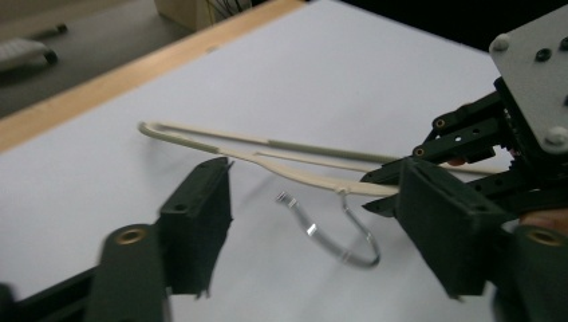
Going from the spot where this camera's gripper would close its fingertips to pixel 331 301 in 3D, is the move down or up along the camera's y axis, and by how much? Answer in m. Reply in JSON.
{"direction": "down", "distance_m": 0.096}

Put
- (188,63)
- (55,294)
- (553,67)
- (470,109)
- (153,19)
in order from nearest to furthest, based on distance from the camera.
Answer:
(55,294), (553,67), (470,109), (188,63), (153,19)

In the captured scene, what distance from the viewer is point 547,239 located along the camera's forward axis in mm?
63

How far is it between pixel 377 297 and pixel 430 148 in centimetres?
11.5

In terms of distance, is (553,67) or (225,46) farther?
(225,46)

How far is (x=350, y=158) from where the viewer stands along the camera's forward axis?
30.1cm

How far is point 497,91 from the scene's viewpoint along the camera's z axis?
162 millimetres

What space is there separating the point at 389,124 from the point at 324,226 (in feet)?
0.501

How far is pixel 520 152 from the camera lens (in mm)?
151

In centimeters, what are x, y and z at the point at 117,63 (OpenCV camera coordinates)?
(-86.3, -50.2, 149.0)

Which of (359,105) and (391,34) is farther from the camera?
(391,34)

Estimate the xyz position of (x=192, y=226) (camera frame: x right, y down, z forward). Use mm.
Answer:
(-22, 16, 70)

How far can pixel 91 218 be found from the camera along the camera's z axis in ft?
0.848

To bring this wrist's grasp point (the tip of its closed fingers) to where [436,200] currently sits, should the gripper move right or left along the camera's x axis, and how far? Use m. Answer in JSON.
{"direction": "right", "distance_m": 0.033}

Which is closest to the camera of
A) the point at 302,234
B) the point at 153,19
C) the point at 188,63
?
the point at 302,234

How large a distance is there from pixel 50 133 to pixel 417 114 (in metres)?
0.423

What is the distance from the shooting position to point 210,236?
0.265 feet

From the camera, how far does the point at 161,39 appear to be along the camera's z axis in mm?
1634

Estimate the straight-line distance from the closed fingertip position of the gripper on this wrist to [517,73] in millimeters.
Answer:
120

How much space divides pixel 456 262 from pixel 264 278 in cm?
17.5

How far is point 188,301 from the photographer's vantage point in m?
0.214

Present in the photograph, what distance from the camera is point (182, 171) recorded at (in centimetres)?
29.2

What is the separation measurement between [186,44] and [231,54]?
0.356ft

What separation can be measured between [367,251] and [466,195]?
0.575 ft

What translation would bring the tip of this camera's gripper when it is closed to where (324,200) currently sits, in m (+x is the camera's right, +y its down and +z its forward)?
(0.028, 0.029, 0.155)

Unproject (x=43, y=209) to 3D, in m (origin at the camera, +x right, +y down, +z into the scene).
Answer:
(-0.221, 0.045, 0.264)

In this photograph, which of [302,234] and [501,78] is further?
[302,234]
